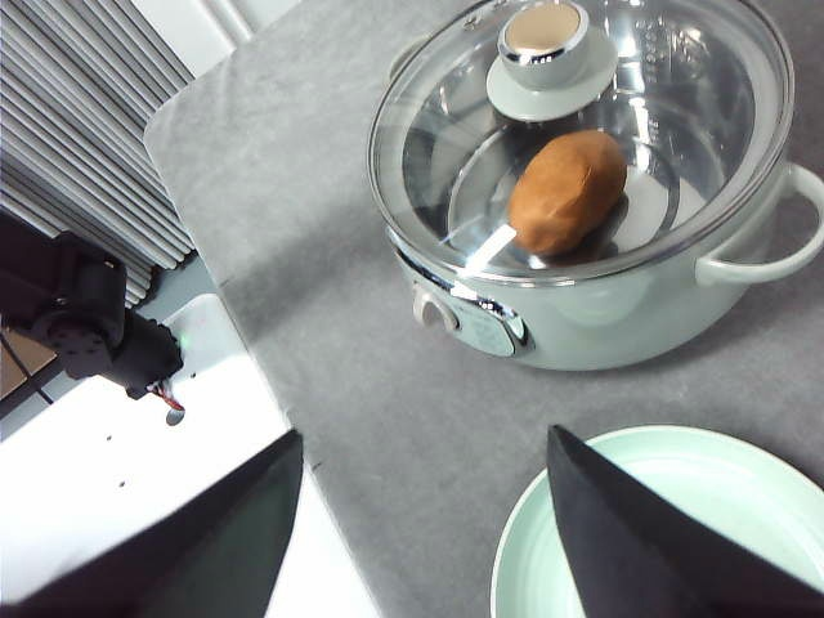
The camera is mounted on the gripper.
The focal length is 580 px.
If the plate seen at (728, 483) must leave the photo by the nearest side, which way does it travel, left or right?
Right
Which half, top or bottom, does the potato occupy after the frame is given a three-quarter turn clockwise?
Top
